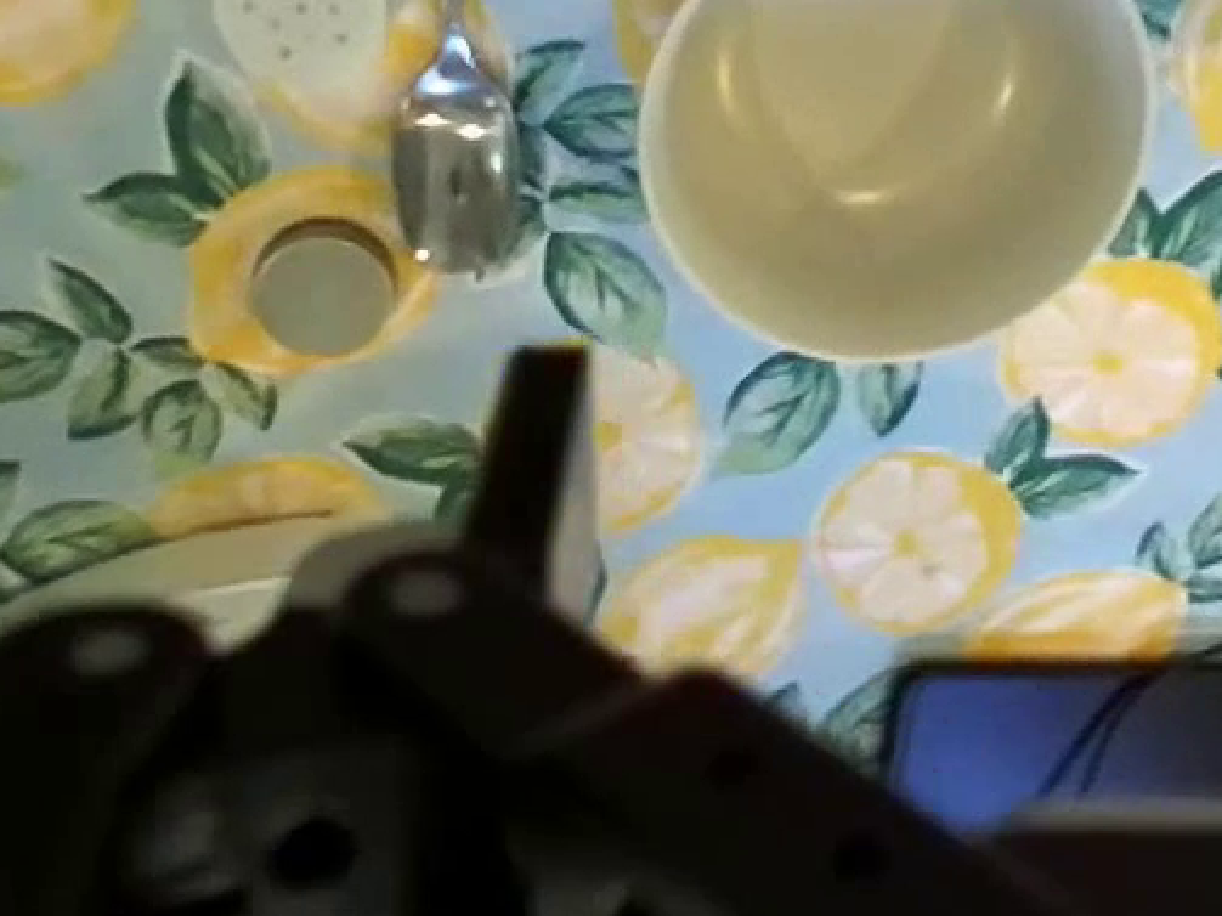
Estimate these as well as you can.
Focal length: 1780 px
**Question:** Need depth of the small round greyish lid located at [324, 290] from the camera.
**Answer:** About 0.55 m.

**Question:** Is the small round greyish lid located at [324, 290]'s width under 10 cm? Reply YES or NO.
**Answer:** YES.

